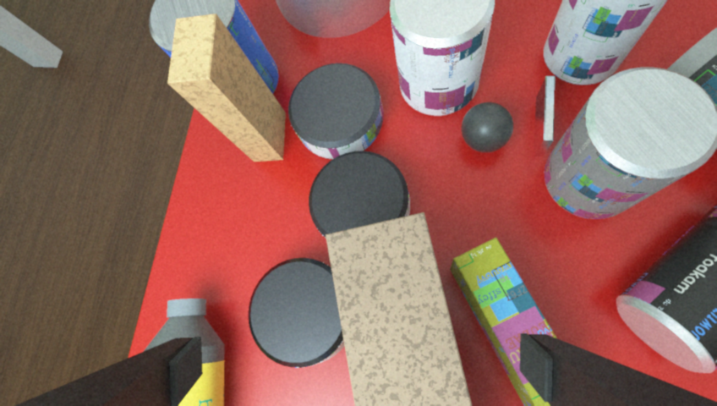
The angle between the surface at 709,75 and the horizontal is 41 deg.
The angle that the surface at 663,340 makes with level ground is 90 deg.
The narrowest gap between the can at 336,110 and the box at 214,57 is 1.3 cm.
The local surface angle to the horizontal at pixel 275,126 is 90 deg.
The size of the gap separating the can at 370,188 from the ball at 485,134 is 6.2 cm.
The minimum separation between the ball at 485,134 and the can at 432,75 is 1.3 cm.
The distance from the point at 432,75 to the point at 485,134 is 6.4 cm.
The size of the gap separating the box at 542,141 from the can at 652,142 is 0.4 cm.
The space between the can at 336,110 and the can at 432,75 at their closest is 2.1 cm.
